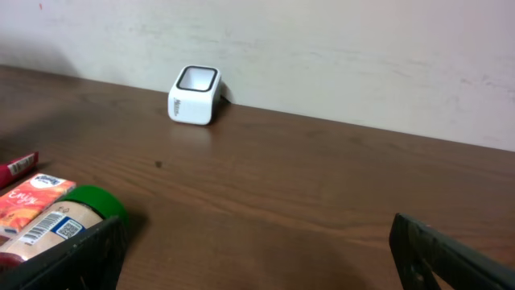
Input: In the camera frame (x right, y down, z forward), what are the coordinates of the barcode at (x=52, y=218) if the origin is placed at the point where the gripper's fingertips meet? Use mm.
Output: [-167, 27, 119]
